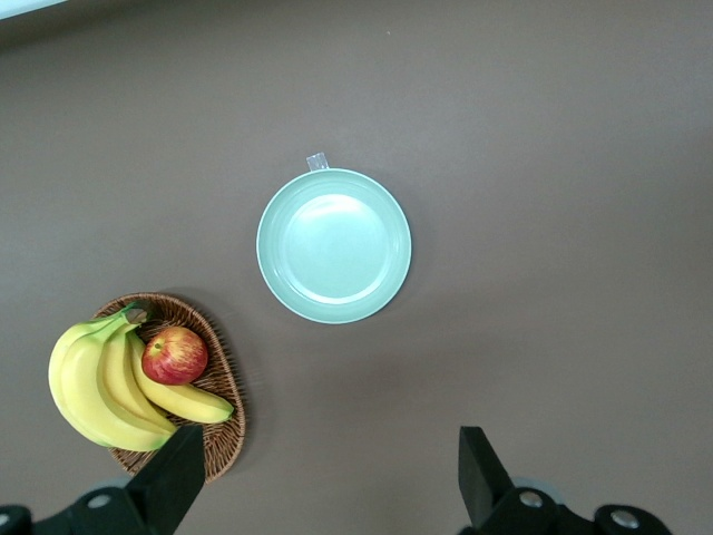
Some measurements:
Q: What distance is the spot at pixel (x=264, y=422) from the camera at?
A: 60.8 centimeters.
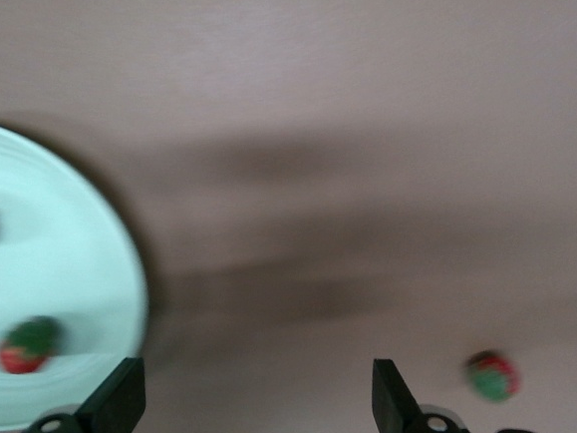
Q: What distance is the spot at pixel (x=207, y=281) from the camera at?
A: 25.3 centimeters.
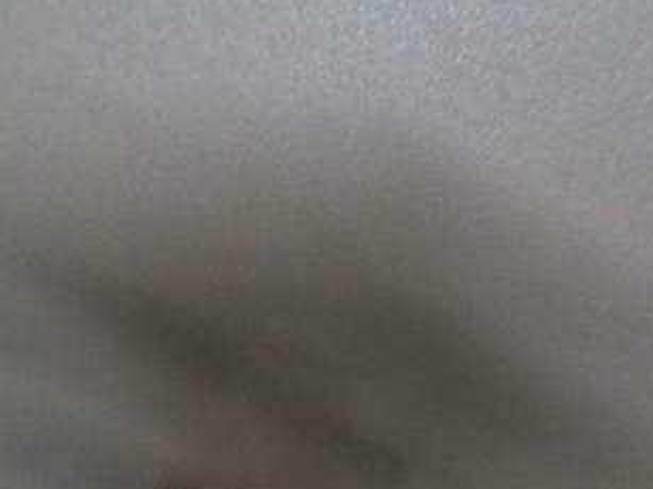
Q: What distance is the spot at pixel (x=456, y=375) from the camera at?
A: 16.3 centimeters.
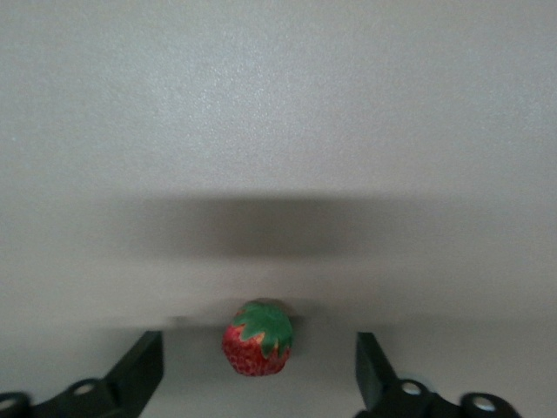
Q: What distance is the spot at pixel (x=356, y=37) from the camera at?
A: 14.7 centimeters.
